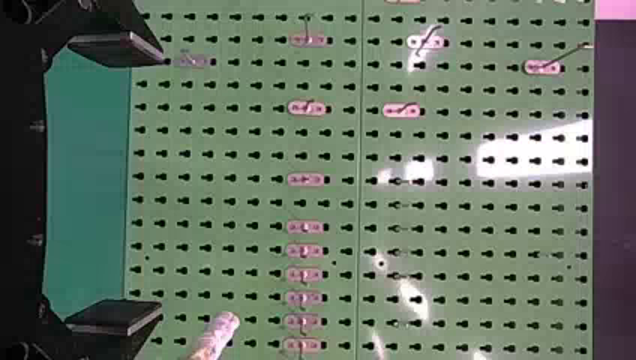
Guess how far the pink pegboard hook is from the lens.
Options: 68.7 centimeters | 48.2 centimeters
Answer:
68.7 centimeters
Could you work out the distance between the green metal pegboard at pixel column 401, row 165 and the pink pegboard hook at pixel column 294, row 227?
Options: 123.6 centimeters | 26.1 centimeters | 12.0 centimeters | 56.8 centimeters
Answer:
26.1 centimeters
